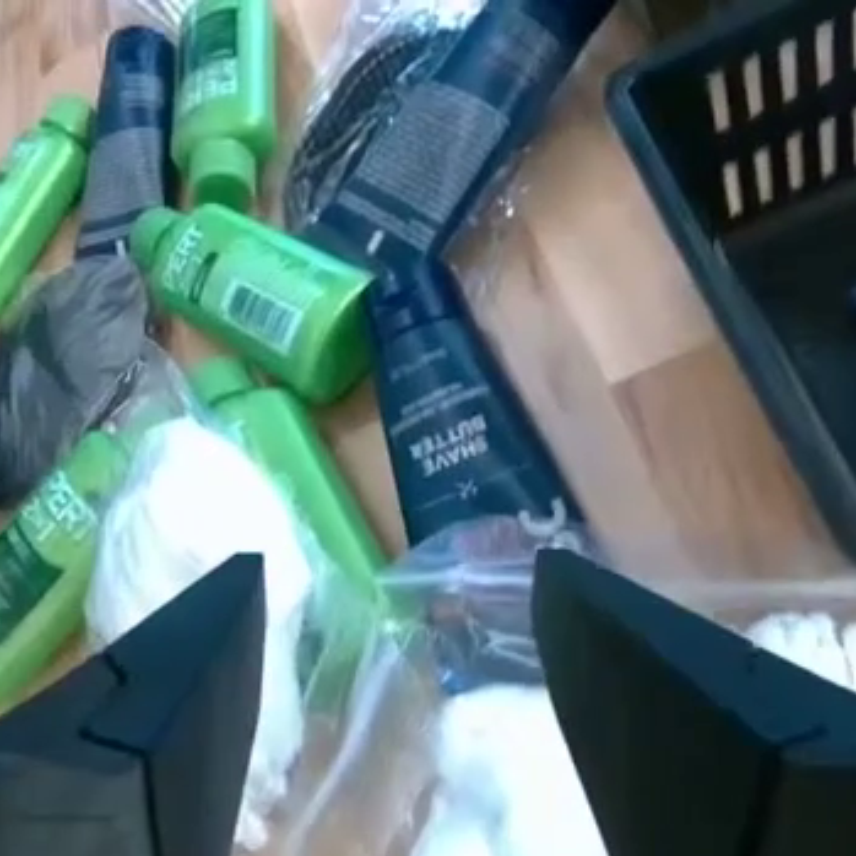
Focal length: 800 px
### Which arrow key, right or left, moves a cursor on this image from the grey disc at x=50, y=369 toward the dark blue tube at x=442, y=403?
right

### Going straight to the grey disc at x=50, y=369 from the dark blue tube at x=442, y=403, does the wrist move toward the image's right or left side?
left

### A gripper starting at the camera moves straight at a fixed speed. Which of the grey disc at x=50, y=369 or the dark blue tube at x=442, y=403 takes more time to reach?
the grey disc

